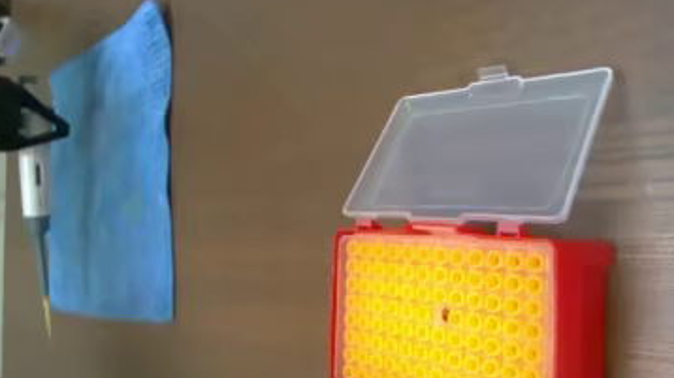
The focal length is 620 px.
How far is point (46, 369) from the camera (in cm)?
77.9
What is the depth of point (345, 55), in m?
0.408
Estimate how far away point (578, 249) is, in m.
0.254
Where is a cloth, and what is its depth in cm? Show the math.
Position in the image: (110, 164)
Edges: (109, 37), (112, 319)
Size in pixels = sqrt((112 - 109)**2 + (319 - 37)**2) = 282 px
Actual size ~ 30.2 cm
Distance from the camera = focal length * actual size / size in pixels = 620 * 30.2 / 282 = 66.4 cm
